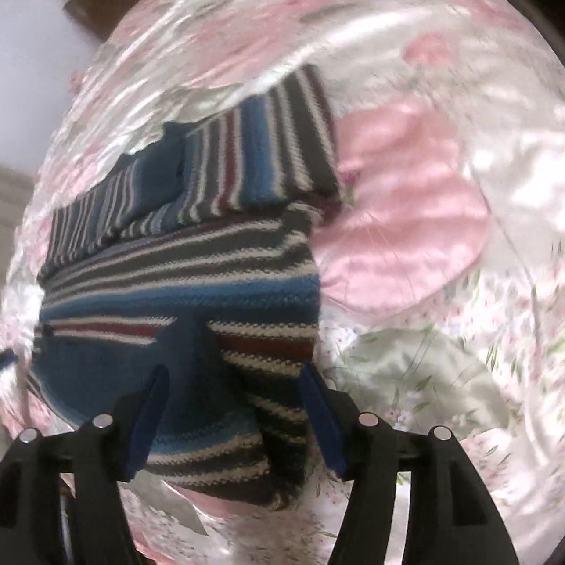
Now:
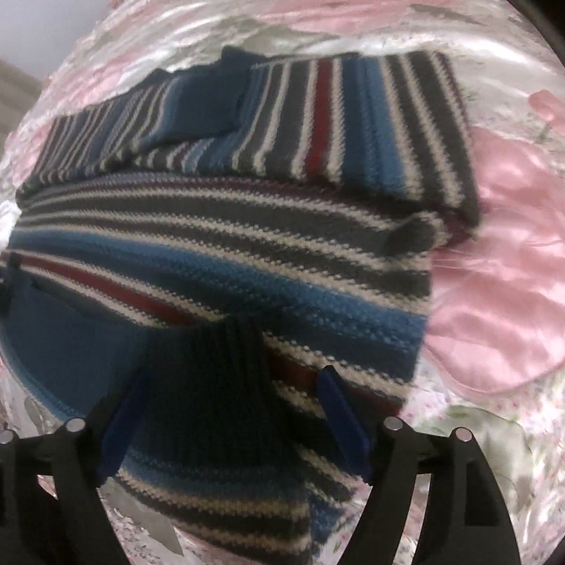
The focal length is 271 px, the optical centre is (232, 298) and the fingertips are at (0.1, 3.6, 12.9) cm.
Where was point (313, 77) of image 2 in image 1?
[223, 131]
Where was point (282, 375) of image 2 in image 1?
[229, 347]
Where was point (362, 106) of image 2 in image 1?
[253, 142]
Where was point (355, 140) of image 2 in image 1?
[249, 172]
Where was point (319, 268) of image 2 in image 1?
[237, 269]
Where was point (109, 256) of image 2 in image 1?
[118, 307]
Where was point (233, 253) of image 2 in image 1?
[191, 279]
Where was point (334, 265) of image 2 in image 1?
[245, 264]
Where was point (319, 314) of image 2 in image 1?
[243, 299]
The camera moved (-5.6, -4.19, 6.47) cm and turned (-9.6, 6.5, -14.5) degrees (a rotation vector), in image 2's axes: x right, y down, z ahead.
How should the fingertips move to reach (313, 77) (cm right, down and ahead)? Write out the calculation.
In image 1: (223, 131)
Lens distortion: too large to triangulate
Depth by eye ≈ 17.5 cm
Right of the camera ≈ 7.3 cm
Down from the camera ≈ -20.0 cm
From the fingertips = (right, down, depth) − fingertips = (7.3, -20.0, 17.5) − (0.1, 3.6, 12.9) = (7.2, -23.6, 4.6) cm
Between the fingers? no
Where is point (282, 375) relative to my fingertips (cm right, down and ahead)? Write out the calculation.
In image 1: (229, 347)
Lens distortion: small
With the camera's turn undone = (229, 347) rotated by (9.6, -6.5, 14.5) degrees = (192, 296)
Parallax in x = 192 − 282 = -90 px
Pixels from centre = 192 − 232 = -40 px
Depth = (focal length × move right − pixels from centre × move ahead) / parallax = (271 × (-5.6) − (-40) × 6.47) / (-90) = (-1517.6 − (-258.8)) / (-90) = -1258.8 / (-90) = 14.0 cm
Right of the camera ≈ 2.7 cm
Down from the camera ≈ 4.2 cm
From the fingertips = (right, down, depth) − fingertips = (2.7, 4.2, 14.0) − (0.1, 3.6, 12.9) = (2.6, 0.6, 1.1) cm
Between the fingers? maybe
